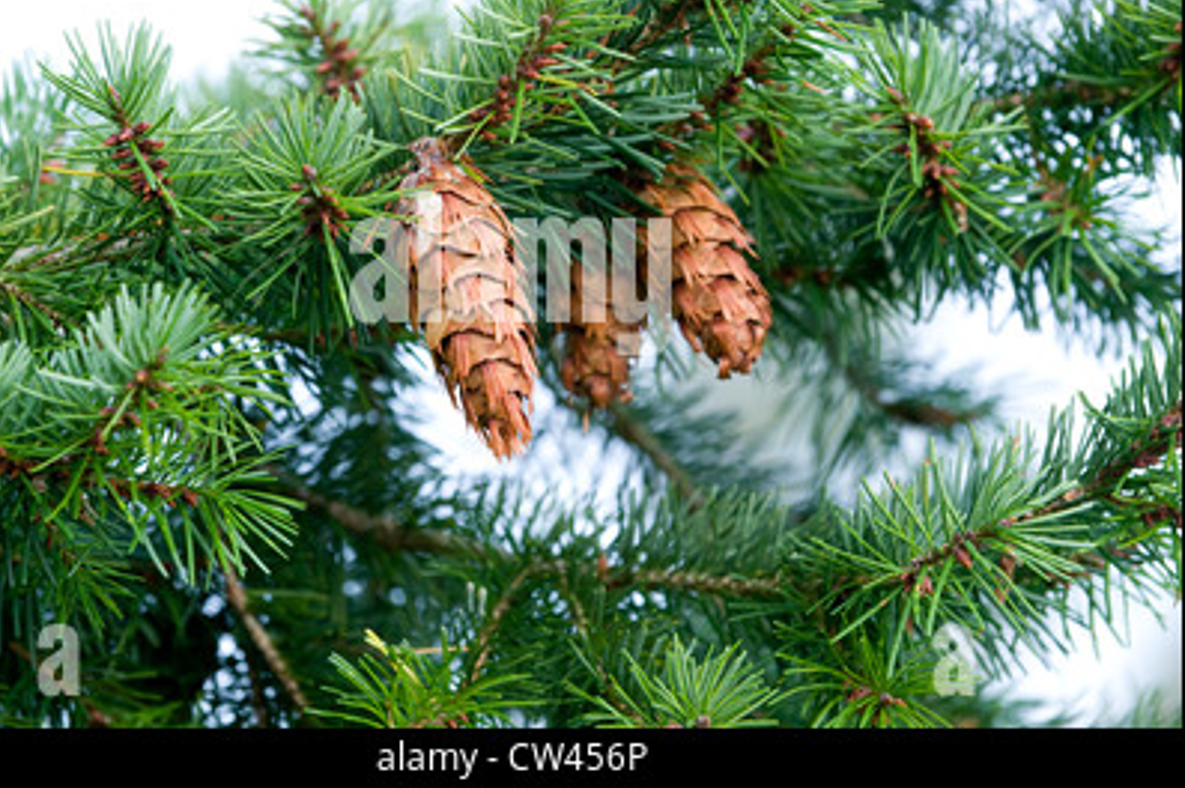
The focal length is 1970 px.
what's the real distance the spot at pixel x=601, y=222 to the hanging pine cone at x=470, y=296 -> Around 6.6 cm.
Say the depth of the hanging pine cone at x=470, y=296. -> Around 44.1 cm.
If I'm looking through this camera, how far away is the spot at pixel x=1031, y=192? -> Around 55.5 cm.
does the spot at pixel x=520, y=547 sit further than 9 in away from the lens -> Yes.
